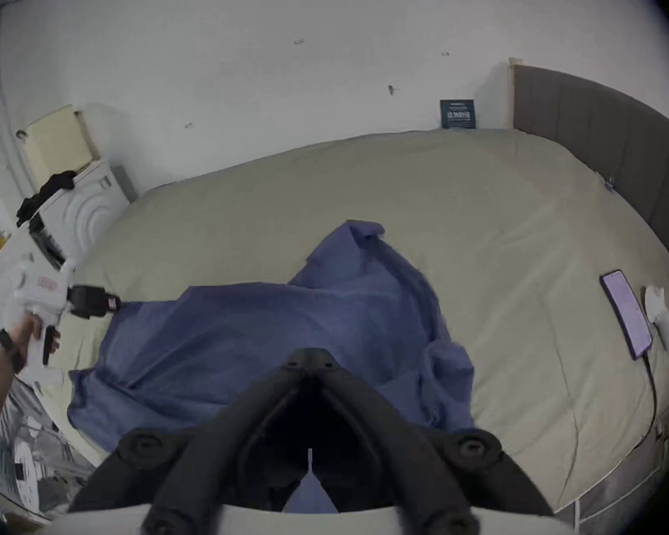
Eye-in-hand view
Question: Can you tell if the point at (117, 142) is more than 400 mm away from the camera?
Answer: yes

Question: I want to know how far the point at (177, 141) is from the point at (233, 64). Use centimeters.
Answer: My estimate is 51.0 cm.

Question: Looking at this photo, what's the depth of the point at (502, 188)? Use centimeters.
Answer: 43.6 cm, roughly.

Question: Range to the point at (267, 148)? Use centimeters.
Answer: 98.2 cm or so.

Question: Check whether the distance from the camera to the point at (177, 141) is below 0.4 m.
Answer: no

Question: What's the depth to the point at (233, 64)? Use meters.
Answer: The camera is 0.690 m from the point at (233, 64).

